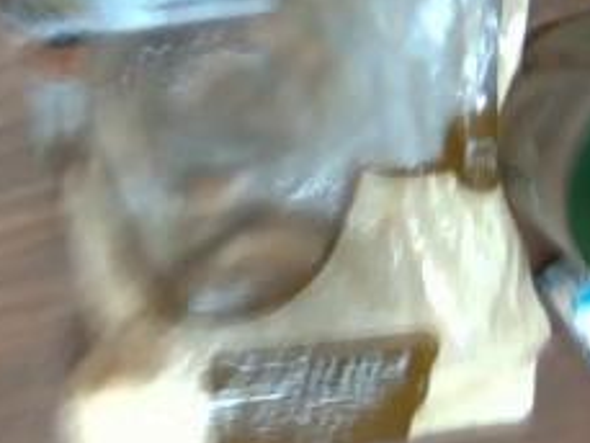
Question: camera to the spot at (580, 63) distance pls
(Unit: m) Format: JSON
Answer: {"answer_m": 0.212}

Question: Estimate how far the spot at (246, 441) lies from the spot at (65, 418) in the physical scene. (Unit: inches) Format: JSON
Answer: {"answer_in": 2.5}

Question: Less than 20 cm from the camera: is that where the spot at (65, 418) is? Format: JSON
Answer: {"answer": false}

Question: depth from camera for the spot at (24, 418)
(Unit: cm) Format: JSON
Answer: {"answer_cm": 26.8}

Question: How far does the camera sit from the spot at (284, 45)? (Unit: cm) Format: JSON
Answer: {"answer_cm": 21.1}

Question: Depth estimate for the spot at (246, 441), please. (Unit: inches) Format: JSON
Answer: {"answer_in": 10.1}

